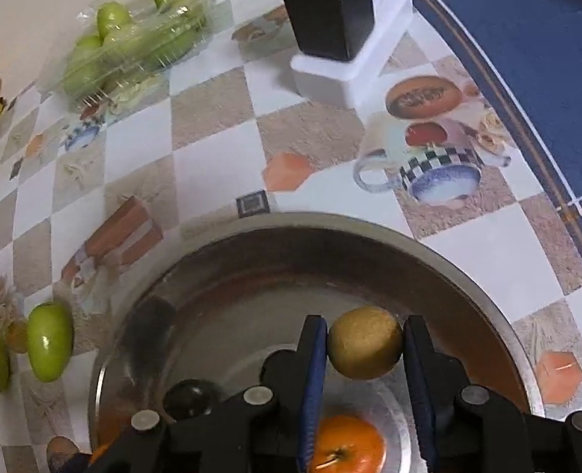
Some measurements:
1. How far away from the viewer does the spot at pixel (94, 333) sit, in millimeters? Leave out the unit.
225
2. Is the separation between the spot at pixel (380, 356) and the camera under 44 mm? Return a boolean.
false
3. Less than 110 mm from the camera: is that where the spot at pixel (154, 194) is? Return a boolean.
false
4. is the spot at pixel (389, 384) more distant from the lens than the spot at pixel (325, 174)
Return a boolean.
false
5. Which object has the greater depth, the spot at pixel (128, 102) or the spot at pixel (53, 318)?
spot at pixel (128, 102)
